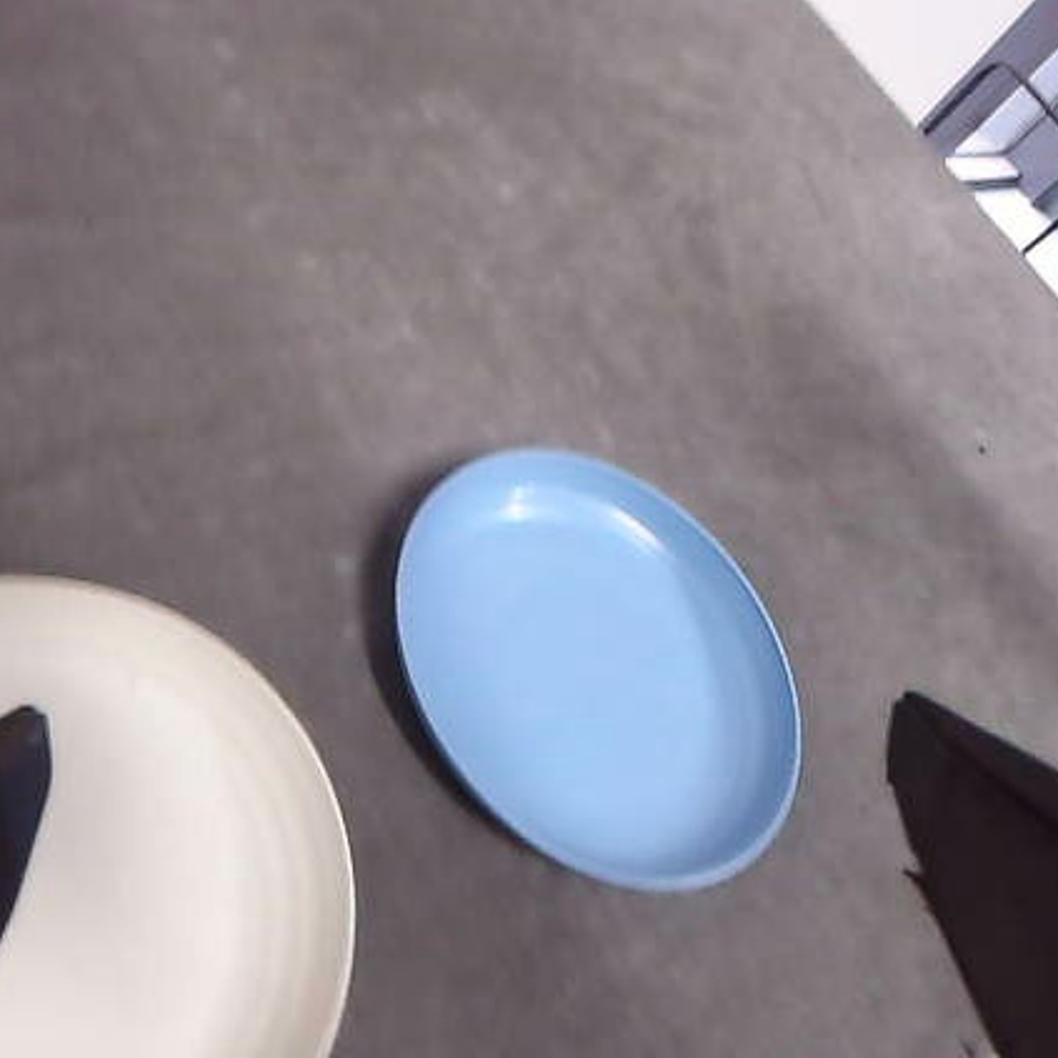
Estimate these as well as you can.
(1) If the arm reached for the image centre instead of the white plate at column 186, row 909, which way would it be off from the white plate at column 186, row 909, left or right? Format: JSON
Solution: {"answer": "right"}
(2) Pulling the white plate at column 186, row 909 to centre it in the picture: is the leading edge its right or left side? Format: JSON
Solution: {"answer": "right"}
